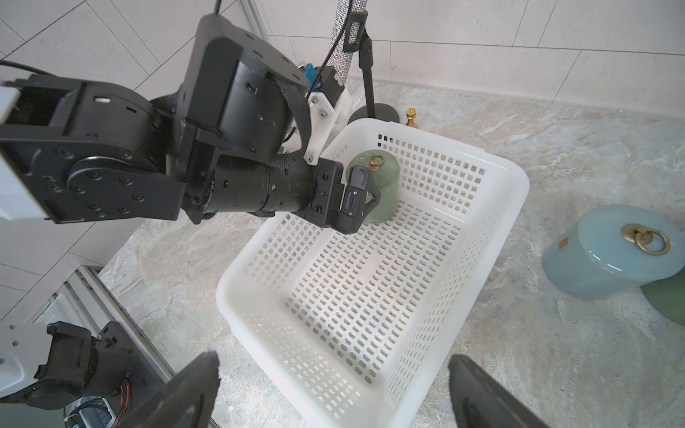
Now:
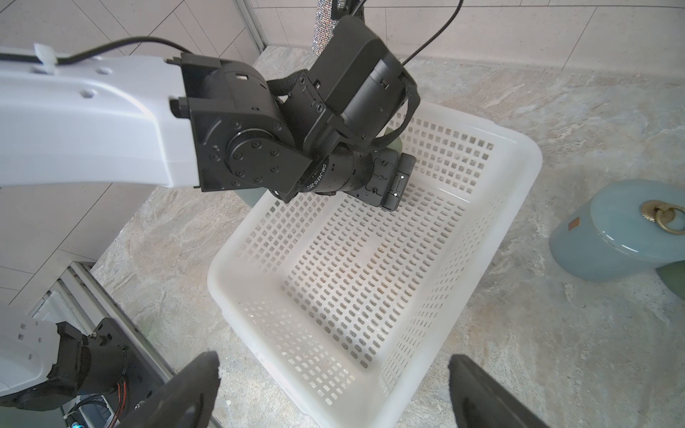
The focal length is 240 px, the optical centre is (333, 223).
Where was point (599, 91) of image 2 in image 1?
[585, 123]
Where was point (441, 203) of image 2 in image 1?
[438, 223]
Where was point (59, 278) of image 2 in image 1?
[66, 281]
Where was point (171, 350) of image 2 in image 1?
[175, 355]
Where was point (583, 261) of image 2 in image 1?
[572, 279]
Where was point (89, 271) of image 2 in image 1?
[96, 275]
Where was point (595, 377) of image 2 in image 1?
[587, 391]
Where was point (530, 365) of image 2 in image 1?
[525, 378]
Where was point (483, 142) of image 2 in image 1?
[475, 168]
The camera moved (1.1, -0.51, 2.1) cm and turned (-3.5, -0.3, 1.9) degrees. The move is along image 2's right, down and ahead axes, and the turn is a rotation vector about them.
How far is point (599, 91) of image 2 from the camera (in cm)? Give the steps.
Same point in image 1: (585, 123)
Lens distortion: small, but non-square pixels can throw off triangulation
Estimated depth ~ 37.7 cm
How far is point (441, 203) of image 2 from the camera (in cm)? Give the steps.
Same point in image 1: (438, 223)
Lens distortion: small
Corrected for the turn = (438, 223) rotated by (3.5, 0.3, -1.9) degrees = (439, 205)
Parallax in x = 439 - 441 = -2 px, too small to triangulate
Estimated depth ~ 37.0 cm
